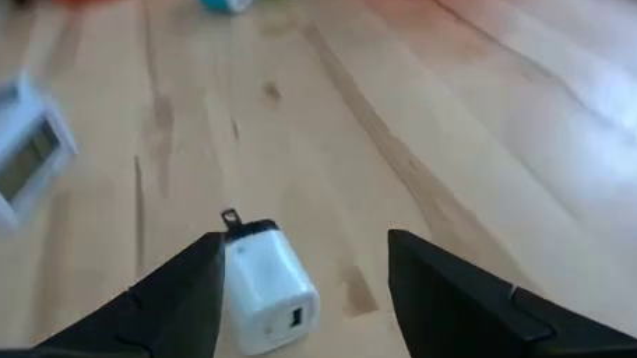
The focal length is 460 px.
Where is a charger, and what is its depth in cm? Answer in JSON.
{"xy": [268, 285], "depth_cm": 14.4}
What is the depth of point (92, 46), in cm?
35.3
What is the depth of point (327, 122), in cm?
24.7
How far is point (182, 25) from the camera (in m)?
0.357
